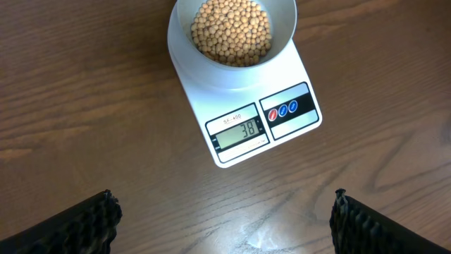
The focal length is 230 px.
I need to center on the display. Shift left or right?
Right.
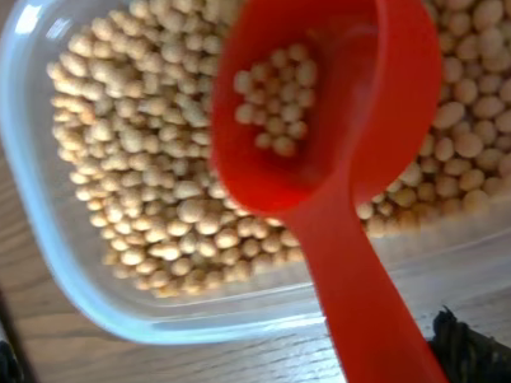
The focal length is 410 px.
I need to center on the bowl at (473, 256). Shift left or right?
Right.
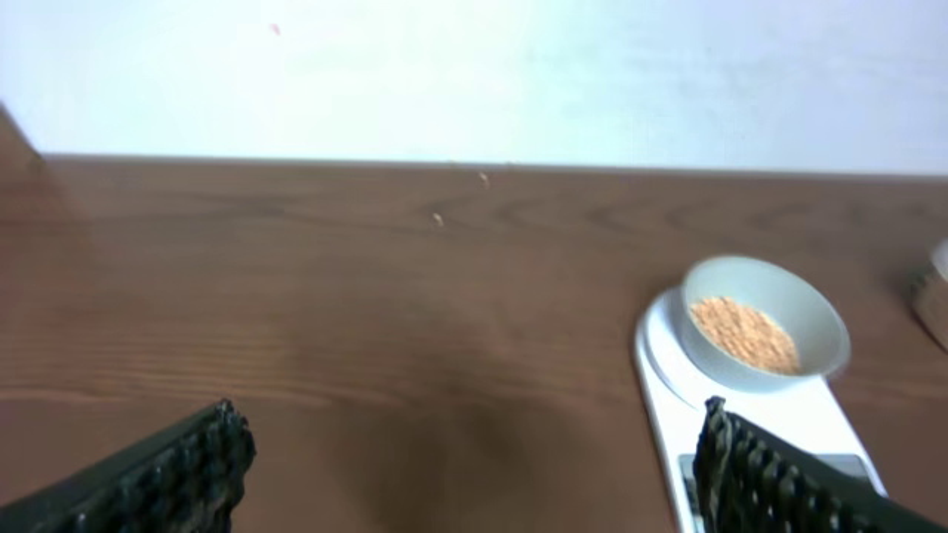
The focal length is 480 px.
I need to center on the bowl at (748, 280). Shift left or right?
Right.
